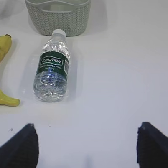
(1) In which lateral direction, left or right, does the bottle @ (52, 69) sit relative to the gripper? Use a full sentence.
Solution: With the gripper as reference, the bottle @ (52, 69) sits to the left.
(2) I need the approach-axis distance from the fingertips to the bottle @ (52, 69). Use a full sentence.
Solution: The bottle @ (52, 69) lies ahead of the gripper tips, along the gripper axis, by 25.2 centimetres.
